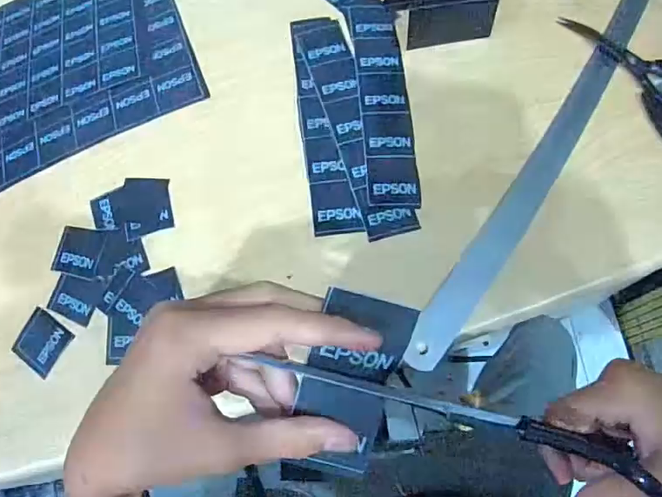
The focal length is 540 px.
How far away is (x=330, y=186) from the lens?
40.3cm

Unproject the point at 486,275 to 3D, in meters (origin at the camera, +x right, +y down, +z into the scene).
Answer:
(0.112, 0.016, 0.374)

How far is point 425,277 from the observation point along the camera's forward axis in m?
0.375

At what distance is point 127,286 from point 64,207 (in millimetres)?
98

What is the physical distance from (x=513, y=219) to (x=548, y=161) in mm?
63

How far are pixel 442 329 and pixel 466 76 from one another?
0.214 meters

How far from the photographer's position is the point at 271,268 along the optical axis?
0.386 m

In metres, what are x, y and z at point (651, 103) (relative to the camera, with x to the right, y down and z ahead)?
(0.291, -0.141, 0.408)

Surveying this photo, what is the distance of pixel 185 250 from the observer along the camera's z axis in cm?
39.3

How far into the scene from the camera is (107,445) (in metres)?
0.195

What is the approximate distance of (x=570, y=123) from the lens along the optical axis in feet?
1.347

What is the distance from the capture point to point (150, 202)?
1.339 feet

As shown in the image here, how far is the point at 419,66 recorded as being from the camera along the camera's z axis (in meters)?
0.431

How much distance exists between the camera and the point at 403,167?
0.406 m

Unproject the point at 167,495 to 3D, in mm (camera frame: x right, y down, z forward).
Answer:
(-199, 306, 591)
